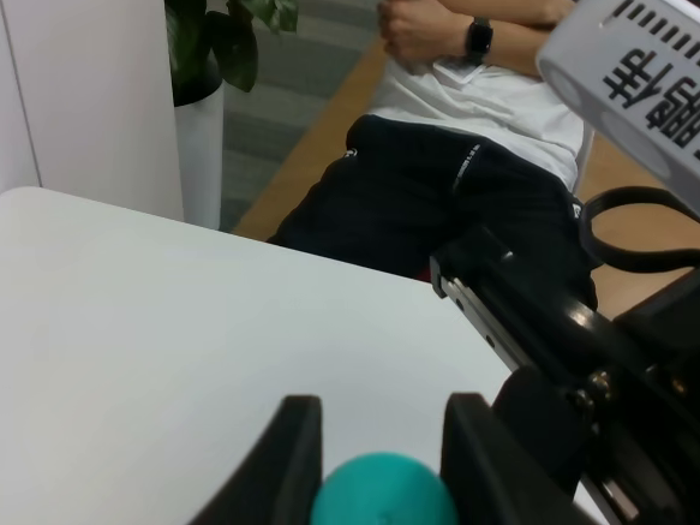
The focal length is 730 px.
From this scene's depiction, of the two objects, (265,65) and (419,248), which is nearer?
(419,248)

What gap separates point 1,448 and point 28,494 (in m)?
0.038

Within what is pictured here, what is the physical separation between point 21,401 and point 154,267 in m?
0.147

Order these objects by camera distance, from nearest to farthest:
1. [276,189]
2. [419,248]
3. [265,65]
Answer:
[419,248], [276,189], [265,65]

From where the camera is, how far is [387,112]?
93.7 cm

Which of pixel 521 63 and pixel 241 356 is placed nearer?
pixel 241 356

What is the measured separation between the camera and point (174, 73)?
977mm

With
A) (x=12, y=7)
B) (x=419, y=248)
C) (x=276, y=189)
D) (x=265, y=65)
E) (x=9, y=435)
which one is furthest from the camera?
(x=265, y=65)

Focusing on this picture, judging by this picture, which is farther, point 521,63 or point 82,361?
point 521,63

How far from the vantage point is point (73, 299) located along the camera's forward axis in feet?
1.698

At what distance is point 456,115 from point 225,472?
0.596 m

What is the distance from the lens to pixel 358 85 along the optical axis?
194.5cm

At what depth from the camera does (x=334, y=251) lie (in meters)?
0.813

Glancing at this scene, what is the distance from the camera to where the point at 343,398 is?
46.9 centimetres

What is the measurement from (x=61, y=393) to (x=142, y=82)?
15.75 inches

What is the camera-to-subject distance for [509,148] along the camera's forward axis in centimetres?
87.3

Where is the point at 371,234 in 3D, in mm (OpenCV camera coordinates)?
(25, -32, 834)

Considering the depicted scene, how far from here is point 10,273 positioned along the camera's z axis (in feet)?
1.748

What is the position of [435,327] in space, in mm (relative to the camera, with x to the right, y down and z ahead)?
(62, 47, 531)

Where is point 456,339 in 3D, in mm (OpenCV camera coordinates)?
(77, 55, 524)

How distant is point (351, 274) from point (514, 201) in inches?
13.86

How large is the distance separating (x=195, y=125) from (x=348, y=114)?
79.6 centimetres

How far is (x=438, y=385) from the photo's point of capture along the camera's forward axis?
19.14 inches
